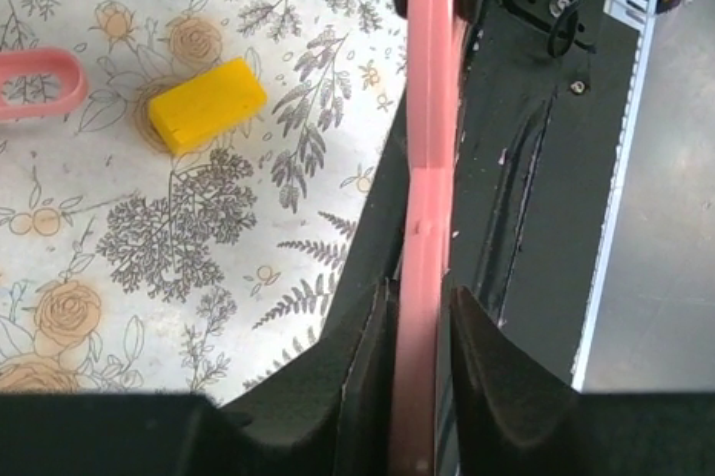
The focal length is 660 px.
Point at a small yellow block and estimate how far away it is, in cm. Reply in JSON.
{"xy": [198, 109], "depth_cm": 31.3}
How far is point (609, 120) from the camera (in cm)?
44.6
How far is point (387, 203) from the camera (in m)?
0.374
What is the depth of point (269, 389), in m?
0.087
